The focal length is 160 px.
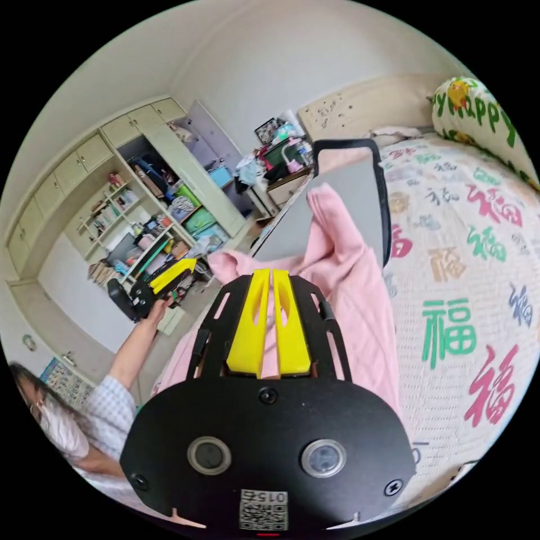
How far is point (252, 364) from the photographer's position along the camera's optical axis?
0.060 m

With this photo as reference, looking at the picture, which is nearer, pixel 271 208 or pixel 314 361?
pixel 314 361

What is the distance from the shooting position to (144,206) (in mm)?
1751

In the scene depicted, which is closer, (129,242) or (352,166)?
(352,166)

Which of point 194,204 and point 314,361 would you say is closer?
point 314,361

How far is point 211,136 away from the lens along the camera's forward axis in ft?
5.809

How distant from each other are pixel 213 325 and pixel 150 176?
2.368 meters

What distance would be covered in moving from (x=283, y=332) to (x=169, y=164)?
244.2 centimetres

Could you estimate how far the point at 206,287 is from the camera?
200.7 cm

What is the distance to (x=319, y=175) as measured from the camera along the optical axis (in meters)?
0.966

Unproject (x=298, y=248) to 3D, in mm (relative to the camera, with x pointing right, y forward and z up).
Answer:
(86, 480, 78)

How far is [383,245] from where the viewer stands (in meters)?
0.292

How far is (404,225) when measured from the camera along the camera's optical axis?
0.295m

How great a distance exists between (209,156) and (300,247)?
2670mm

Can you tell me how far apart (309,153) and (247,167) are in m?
0.689

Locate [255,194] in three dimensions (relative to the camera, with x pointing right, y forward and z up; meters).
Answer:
(-0.195, 1.788, 0.957)

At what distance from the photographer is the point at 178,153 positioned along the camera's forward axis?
1.576 m

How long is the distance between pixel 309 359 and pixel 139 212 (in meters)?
2.778

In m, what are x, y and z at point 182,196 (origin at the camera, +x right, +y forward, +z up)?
(-1.179, 1.780, 1.026)

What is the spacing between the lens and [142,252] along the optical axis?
159.3 cm

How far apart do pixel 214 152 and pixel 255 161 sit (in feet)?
3.516

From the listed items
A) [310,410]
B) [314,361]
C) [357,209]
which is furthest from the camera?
[357,209]

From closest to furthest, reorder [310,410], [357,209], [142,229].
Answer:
[310,410], [357,209], [142,229]
